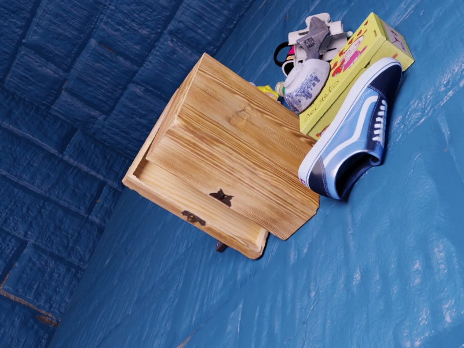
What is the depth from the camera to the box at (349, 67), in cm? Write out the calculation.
Edges: (397, 31), (310, 136)
Actual span parallel to the image plane ≈ 23.9 cm
Apparent span = √((397 − 310)² + (136 − 31)²) = 136 px
Focal length ≈ 530 px
Depth = focal length × actual span / apparent span = 530 × 23.9 / 136 = 93.1 cm
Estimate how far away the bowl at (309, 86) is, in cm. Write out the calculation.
Edges: (323, 60), (289, 109)
Actual span parallel to the image plane ≈ 11.0 cm
Apparent span = √((323 − 289)² + (109 − 60)²) = 60 px
Depth = focal length × actual span / apparent span = 530 × 11.0 / 60 = 97.2 cm
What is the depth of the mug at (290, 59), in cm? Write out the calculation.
Edges: (278, 45), (295, 66)
Actual span parallel to the image plane ≈ 6.4 cm
Apparent span = √((295 − 278)² + (66 − 45)²) = 27 px
Depth = focal length × actual span / apparent span = 530 × 6.4 / 27 = 125.6 cm
